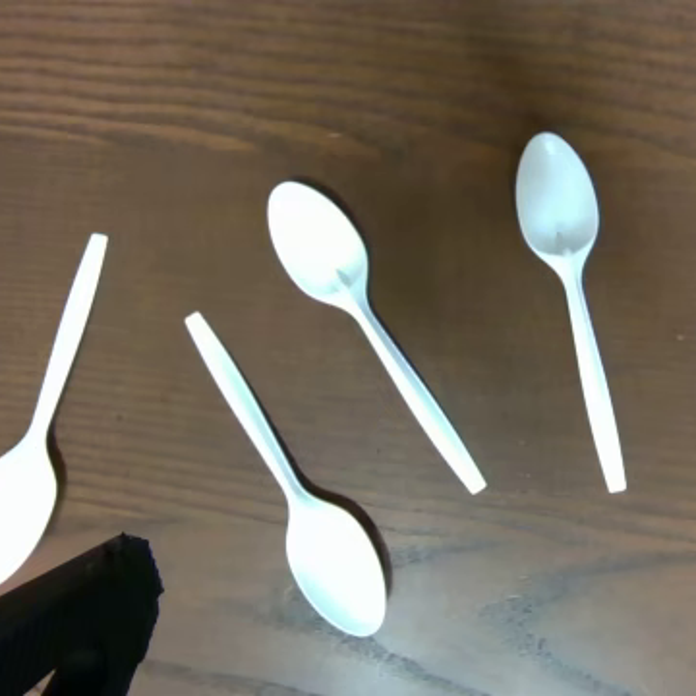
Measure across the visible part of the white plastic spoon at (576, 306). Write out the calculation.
Actual size ≈ 17.1 cm
Edge pixels: (542, 133), (614, 491)
Size in pixels = √((614 − 542)² + (491 − 133)²) = 365 px
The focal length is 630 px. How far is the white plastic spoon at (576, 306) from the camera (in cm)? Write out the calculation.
Distance from the camera = focal length × actual size ÷ size in pixels = 630 × 17.1 ÷ 365 = 29.5 cm
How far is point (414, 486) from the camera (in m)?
0.294
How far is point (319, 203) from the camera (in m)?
0.299
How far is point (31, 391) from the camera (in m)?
0.302
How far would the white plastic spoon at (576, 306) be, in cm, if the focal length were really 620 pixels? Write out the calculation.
Distance from the camera = focal length × actual size ÷ size in pixels = 620 × 17.1 ÷ 365 = 29.0 cm
